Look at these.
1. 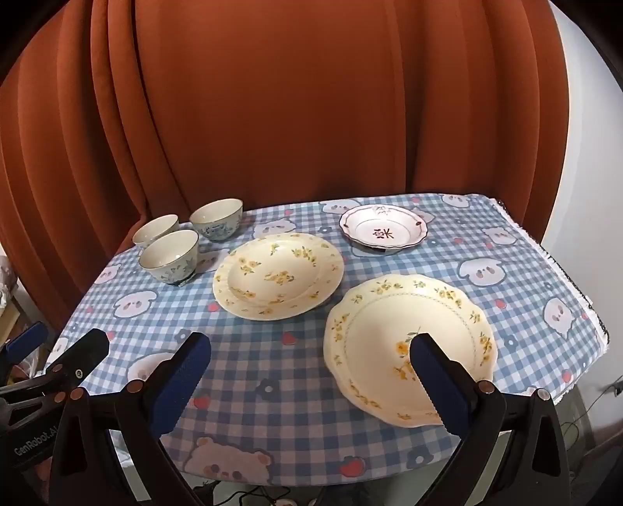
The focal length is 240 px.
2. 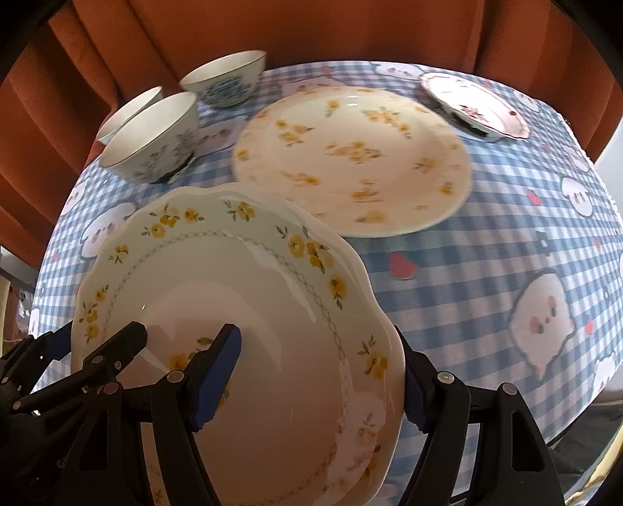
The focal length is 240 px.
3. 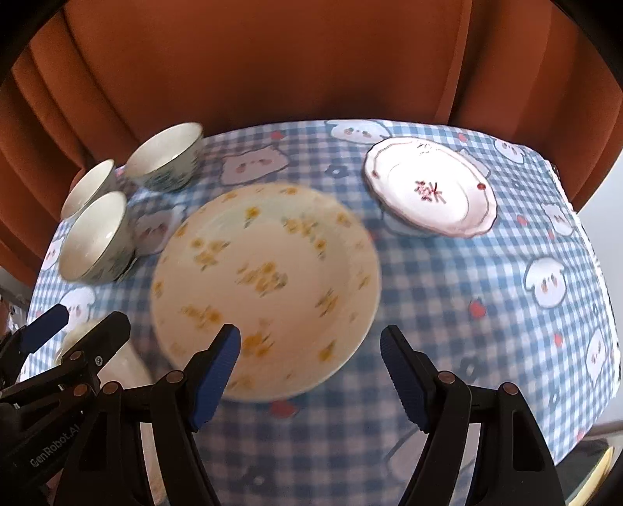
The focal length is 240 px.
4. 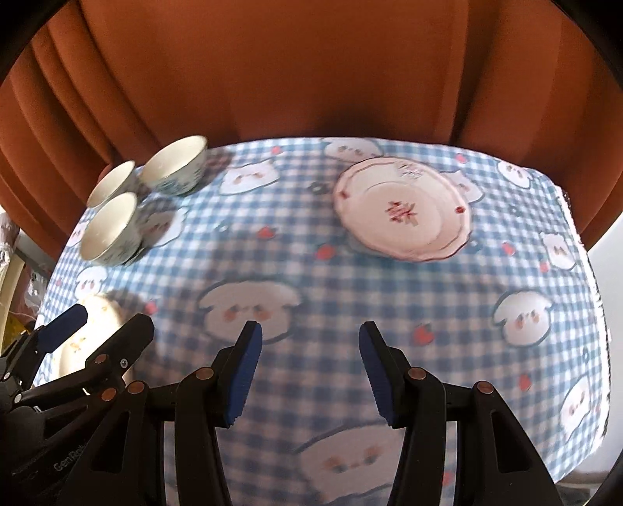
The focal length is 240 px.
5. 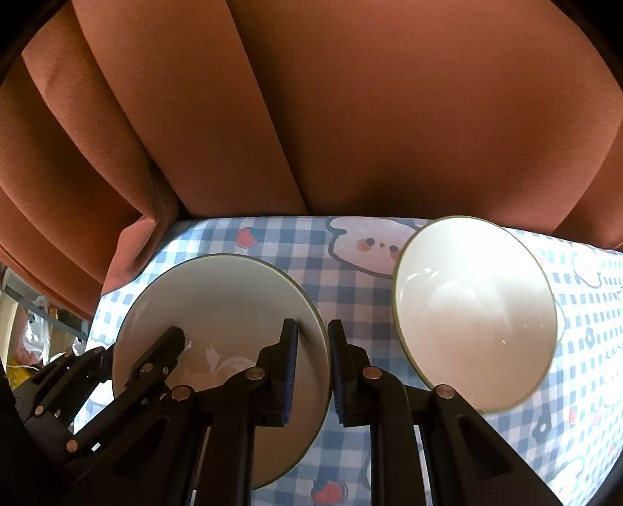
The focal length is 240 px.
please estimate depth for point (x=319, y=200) ~22.3 centimetres
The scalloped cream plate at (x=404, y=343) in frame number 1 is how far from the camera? ~27.0 centimetres
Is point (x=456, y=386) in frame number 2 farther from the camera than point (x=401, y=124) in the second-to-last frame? no
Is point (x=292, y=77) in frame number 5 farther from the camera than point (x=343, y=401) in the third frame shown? no
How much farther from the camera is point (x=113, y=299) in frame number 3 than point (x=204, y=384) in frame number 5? 8.9 centimetres
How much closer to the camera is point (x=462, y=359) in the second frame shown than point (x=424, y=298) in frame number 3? 8.0 centimetres
